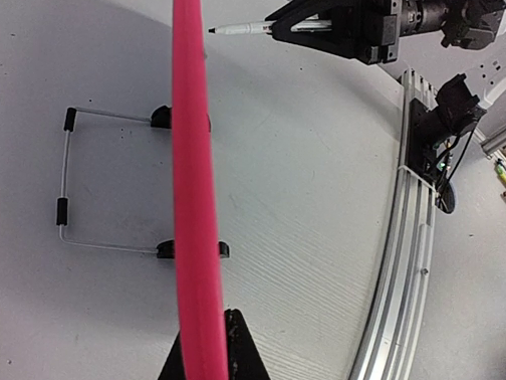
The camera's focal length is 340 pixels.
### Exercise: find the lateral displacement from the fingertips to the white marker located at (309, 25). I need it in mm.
About 78 millimetres right, I think.

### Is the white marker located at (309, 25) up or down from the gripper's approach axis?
The gripper should go up.

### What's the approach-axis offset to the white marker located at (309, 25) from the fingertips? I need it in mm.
Approx. 231 millimetres.

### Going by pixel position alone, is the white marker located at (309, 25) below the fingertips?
No.

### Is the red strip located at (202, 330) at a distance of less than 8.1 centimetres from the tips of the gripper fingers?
yes

